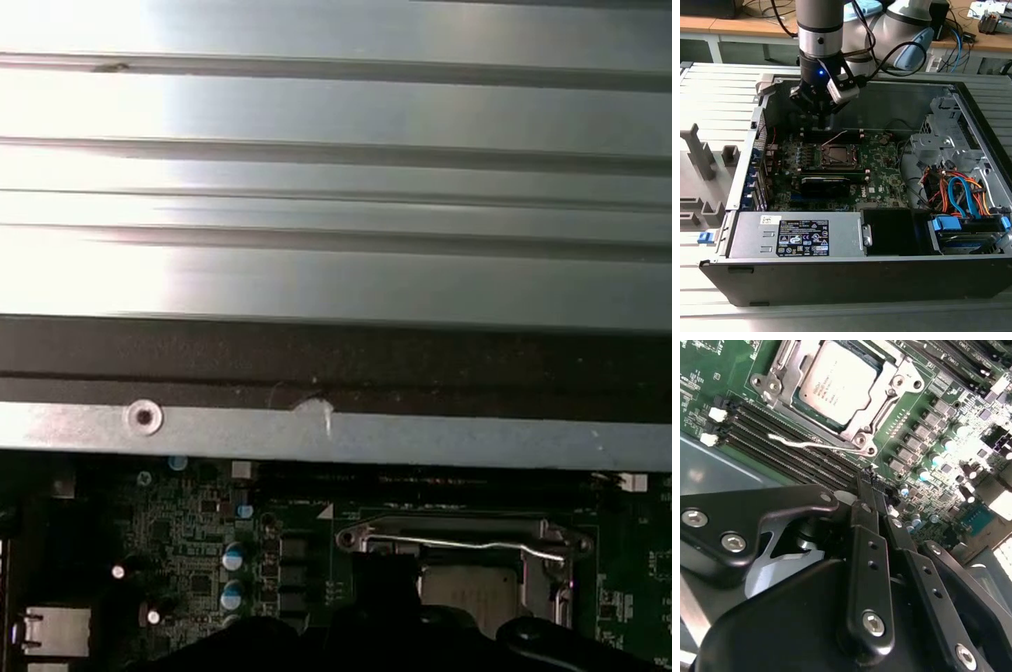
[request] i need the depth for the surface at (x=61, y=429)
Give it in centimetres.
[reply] 7.5
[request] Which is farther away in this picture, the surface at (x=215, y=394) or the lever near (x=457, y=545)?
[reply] lever near (x=457, y=545)
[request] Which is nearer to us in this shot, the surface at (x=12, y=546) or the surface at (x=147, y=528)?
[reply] surface at (x=12, y=546)
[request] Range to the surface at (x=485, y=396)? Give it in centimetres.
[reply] 7.5
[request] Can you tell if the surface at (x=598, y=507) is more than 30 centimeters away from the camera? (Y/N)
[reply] N.
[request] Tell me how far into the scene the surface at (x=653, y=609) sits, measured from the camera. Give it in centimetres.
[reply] 21.8
